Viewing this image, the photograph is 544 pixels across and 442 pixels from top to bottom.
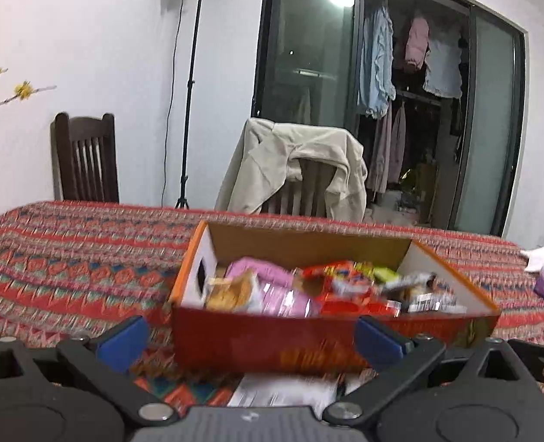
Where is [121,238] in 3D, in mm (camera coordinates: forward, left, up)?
(520, 261, -28)

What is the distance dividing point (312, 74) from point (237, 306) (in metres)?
2.096

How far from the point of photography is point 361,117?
3.180 m

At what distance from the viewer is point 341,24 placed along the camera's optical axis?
192.7 cm

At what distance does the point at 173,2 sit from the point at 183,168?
1.035 meters

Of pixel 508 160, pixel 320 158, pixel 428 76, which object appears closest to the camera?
pixel 320 158

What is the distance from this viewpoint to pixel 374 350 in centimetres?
11.1

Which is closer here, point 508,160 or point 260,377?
point 260,377

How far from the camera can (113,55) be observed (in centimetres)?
103.5

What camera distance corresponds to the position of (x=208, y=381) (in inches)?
9.71

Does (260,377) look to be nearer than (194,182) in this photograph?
Yes

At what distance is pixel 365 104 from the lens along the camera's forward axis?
2.549 metres

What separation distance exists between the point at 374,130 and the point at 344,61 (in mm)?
1367

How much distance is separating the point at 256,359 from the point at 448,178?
3.867 metres

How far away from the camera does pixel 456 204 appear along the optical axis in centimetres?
240.6

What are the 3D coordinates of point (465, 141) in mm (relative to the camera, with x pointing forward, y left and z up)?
(2228, -1570, 655)

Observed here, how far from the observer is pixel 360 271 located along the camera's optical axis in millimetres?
412

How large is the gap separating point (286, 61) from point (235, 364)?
2.114 meters

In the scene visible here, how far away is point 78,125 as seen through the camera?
2.719ft

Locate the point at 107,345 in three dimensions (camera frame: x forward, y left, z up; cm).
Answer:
(9.2, 5.4, -4.1)

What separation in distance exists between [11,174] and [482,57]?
9.868 feet

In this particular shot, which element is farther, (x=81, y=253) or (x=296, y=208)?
(x=296, y=208)

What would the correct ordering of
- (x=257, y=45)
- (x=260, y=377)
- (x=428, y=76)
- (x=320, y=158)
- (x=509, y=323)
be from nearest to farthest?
1. (x=260, y=377)
2. (x=509, y=323)
3. (x=320, y=158)
4. (x=257, y=45)
5. (x=428, y=76)
